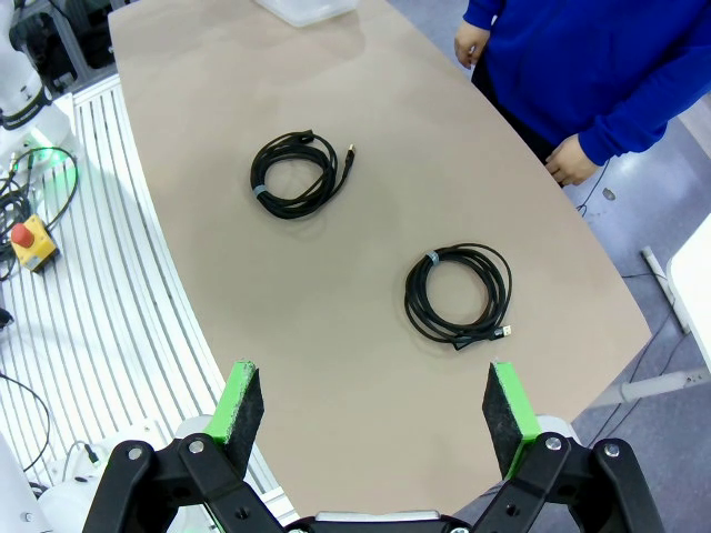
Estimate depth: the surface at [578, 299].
545 mm
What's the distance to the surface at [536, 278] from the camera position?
548 mm
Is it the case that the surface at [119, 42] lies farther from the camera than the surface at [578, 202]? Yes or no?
no
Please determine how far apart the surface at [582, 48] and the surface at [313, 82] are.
485 mm
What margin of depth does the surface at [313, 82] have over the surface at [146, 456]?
553 mm
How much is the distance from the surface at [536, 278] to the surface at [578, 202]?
1488 mm
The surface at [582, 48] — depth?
544 mm
